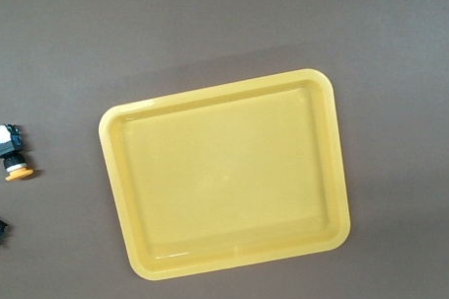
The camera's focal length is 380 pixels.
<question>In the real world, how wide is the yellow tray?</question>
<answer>Something like 13.1 in.</answer>
